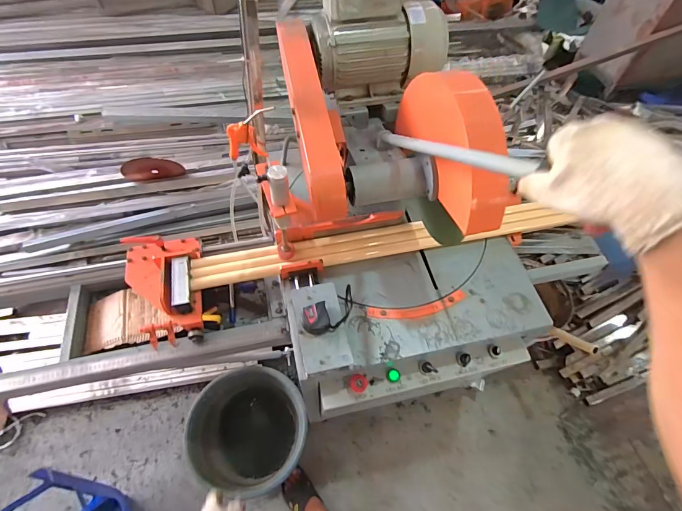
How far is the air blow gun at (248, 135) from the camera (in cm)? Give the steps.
Edges: (264, 107), (264, 157)
Actual span ≈ 10.8 cm
Span in the image = 157 − 107 = 50 px
Focal length ≈ 370 px
Distance = focal length × actual span / span in the image = 370 × 10.8 / 50 = 79.9 cm
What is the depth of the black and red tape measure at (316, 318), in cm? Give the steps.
Edges: (310, 304), (320, 335)
Actual span ≈ 6.8 cm
Span in the image = √((320 − 310)² + (335 − 304)²) = 33 px
Distance = focal length × actual span / span in the image = 370 × 6.8 / 33 = 76.2 cm
